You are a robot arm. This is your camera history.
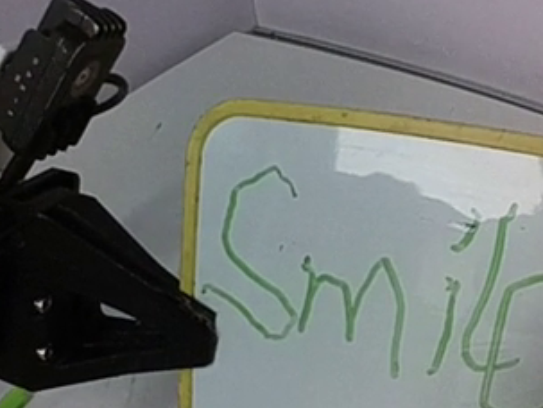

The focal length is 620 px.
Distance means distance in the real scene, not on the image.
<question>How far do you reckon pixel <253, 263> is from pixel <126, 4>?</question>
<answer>52.0 cm</answer>
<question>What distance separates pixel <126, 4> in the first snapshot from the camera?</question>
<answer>64.2 cm</answer>
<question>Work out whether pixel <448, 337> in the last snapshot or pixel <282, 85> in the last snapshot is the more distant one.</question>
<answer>pixel <282, 85> in the last snapshot</answer>
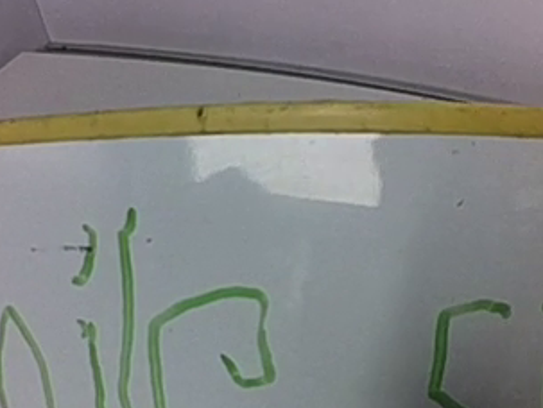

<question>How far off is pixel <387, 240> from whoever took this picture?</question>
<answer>11.3 cm</answer>
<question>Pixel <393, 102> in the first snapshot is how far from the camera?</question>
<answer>56.3 cm</answer>
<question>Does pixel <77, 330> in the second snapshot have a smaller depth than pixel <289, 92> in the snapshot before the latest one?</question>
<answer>yes</answer>
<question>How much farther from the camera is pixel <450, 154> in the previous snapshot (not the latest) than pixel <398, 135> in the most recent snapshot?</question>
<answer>6.3 cm</answer>
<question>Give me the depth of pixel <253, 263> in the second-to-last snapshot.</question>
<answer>20.7 cm</answer>
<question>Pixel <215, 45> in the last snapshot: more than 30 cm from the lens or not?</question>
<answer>yes</answer>
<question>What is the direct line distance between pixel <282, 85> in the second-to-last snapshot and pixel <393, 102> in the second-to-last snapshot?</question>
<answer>12.3 cm</answer>
